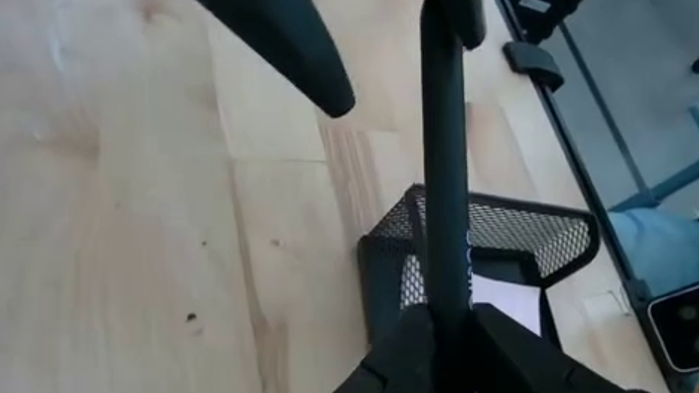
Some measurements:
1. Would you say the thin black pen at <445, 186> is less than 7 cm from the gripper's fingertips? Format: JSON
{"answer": true}
